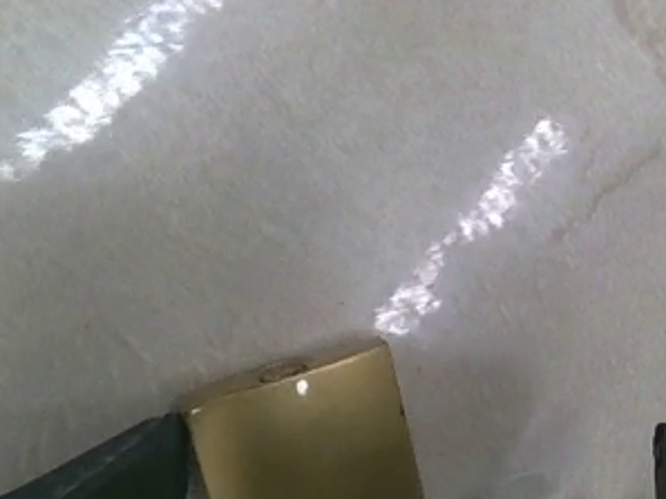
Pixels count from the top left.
<question>What's the depth to the small brass padlock at pixel (307, 450)?</question>
<answer>14.7cm</answer>
<question>Check: pixel (555, 356) nearer than 28cm to camera?</question>
<answer>Yep</answer>
<question>Camera distance of pixel (264, 23)?</question>
<answer>15.8cm</answer>
